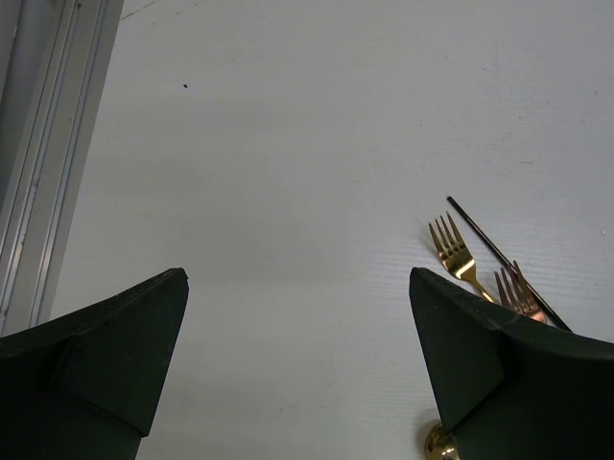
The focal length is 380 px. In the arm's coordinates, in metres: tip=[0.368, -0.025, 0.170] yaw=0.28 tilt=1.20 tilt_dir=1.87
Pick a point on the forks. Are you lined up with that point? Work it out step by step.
Forks: at (453, 251)
Where the gripper would land if lowered vertically: (311, 315)
Gap right in the picture ~ 0.116 m
Gap up in the picture ~ 0.049 m
Picture right, in the arm's axes = (cos(yaw), sin(yaw)) = (cos(0.28), sin(0.28)) = (0.961, 0.276)
Picture up, in the arm's axes = (-sin(yaw), cos(yaw)) = (-0.276, 0.961)
Move = gap right * picture right + gap up * picture up = 0.116 * (0.961, 0.276) + 0.049 * (-0.276, 0.961) = (0.098, 0.079) m
New position = tip + move = (0.368, -0.025) + (0.098, 0.079) = (0.466, 0.054) m
Length of the move = sqrt(0.098**2 + 0.079**2) = 0.126 m
Lined up (within 0.02 m)? 0.126 >= 0.02, so no
